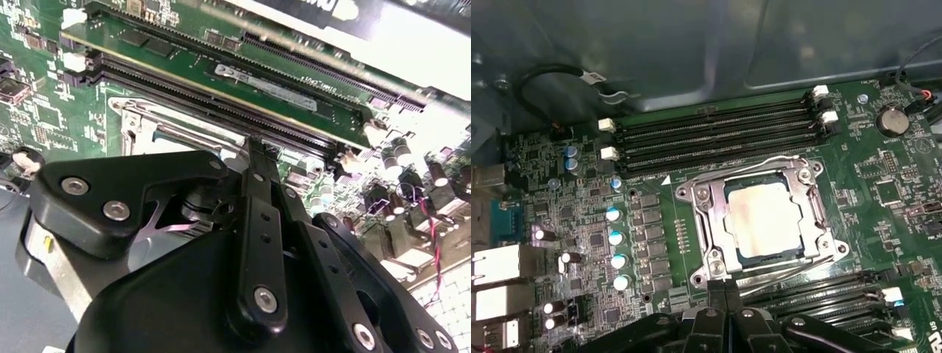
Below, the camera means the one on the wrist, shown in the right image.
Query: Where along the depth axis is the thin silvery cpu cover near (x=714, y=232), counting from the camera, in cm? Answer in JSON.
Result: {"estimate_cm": 18.2}
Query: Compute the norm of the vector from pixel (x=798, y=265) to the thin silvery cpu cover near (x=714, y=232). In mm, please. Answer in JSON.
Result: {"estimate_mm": 56}
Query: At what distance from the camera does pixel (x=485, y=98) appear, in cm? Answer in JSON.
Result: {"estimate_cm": 14.4}
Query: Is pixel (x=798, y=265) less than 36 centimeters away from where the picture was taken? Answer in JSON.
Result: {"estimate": true}
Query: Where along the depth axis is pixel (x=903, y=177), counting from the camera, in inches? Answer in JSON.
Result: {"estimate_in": 8.0}
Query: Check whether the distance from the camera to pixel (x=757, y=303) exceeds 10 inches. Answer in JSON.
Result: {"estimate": false}
